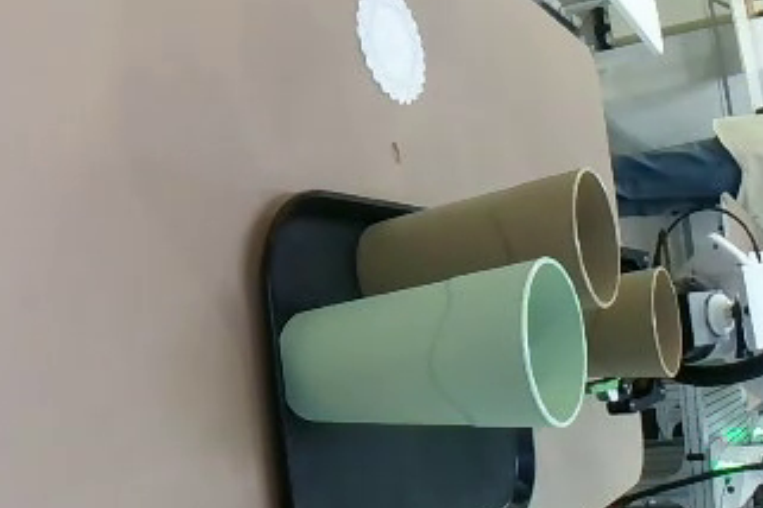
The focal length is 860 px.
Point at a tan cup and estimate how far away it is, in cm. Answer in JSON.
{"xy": [557, 214], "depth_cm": 48.6}
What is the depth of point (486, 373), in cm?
40.9
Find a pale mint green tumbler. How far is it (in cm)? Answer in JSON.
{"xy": [478, 350], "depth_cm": 40.9}
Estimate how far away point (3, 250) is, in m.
0.326
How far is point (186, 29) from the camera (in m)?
0.434
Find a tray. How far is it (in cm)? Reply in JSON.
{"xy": [383, 504], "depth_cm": 56.5}
